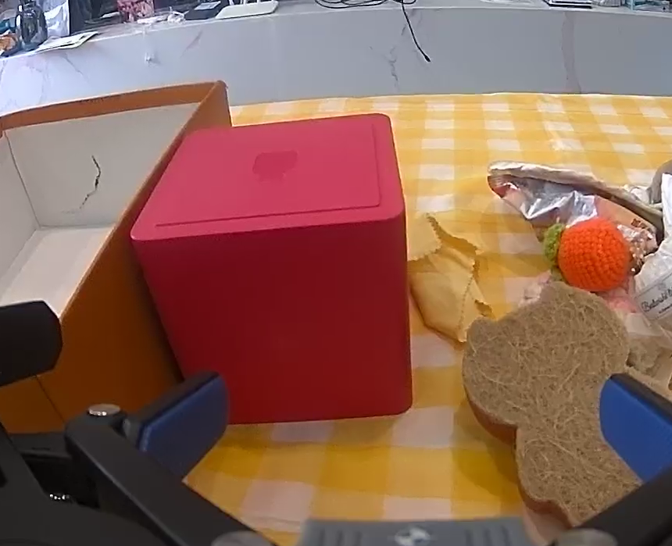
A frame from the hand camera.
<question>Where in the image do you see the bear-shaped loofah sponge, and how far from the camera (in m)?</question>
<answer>543,385, 0.24 metres</answer>
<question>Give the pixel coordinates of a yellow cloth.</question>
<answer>449,276</answer>
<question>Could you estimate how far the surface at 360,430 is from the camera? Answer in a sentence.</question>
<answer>The estimated depth of the surface at 360,430 from the camera is 0.29 metres.</answer>
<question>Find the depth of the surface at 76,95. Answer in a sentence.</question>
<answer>The camera sees the surface at 76,95 at a depth of 1.91 metres.</answer>
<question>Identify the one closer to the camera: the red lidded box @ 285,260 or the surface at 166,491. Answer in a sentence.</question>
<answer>Between the red lidded box @ 285,260 and the surface at 166,491, the one closer to the camera is the surface at 166,491.</answer>
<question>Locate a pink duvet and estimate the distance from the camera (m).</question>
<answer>I don't see any pink duvet in this image.</answer>
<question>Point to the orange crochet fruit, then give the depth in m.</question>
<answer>594,252, 0.30 metres</answer>
